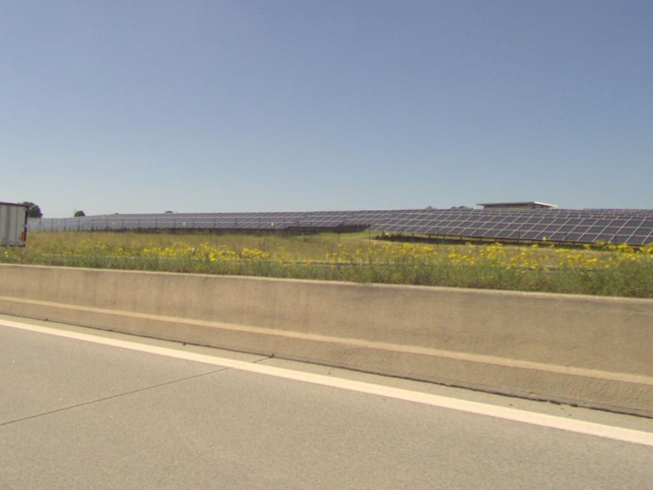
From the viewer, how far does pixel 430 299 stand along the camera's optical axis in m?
6.47

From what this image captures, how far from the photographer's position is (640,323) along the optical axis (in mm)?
5461

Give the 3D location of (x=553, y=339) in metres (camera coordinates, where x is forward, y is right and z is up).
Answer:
(5.78, 1.93, -0.78)

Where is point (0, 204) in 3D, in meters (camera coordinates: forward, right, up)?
(37.10, -20.20, 2.41)

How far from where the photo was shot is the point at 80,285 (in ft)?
32.2

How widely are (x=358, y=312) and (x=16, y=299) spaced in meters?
7.09

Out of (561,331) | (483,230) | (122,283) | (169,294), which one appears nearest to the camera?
(561,331)

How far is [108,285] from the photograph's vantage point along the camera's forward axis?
30.7ft

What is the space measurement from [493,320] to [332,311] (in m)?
1.72

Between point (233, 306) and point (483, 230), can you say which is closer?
point (233, 306)

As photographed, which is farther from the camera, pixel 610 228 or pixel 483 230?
pixel 483 230

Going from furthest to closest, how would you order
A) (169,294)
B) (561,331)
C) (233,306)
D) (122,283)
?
(122,283) → (169,294) → (233,306) → (561,331)

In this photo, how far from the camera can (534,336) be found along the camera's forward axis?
5.88 m

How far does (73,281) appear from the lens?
9905 mm

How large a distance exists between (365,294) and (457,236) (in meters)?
50.9

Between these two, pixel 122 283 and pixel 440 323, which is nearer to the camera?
pixel 440 323

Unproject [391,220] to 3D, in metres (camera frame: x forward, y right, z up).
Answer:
(64.66, 6.29, 2.40)

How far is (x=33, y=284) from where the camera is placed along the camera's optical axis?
10.6 metres

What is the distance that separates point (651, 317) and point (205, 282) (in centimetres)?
502

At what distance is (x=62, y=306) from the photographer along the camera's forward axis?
10.0m

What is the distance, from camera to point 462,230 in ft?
190

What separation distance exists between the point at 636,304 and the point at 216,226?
65258mm

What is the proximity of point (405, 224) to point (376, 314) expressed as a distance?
185 feet
